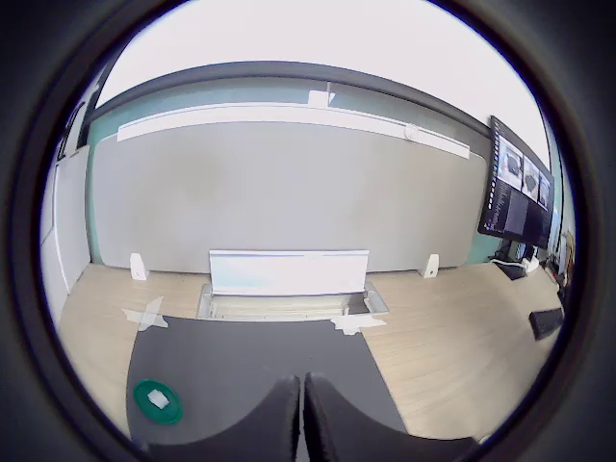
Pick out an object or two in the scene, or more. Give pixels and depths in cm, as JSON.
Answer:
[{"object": "pale terminal", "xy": [159, 397], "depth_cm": 21.4}]

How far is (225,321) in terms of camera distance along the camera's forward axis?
0.419 meters

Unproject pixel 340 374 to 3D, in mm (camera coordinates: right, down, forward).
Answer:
(42, 192, 336)

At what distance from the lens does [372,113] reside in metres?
0.449

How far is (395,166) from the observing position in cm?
48.7

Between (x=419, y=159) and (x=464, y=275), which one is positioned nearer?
(x=419, y=159)

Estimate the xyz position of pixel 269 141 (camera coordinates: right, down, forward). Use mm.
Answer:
(-70, -164, 430)

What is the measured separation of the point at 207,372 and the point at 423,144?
0.558m

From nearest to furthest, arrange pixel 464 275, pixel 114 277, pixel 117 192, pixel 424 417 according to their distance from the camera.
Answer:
pixel 424 417 < pixel 117 192 < pixel 114 277 < pixel 464 275

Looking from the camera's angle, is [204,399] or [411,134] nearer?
[204,399]

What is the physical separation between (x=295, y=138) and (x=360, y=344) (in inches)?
14.03

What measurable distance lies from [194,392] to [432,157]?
1.974 feet

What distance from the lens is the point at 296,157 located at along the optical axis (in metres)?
0.451

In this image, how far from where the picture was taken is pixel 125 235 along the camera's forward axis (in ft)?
1.459

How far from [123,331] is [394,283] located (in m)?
0.588

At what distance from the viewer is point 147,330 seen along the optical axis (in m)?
0.349

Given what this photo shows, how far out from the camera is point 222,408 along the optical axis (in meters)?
0.251

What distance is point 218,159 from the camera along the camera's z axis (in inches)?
16.78
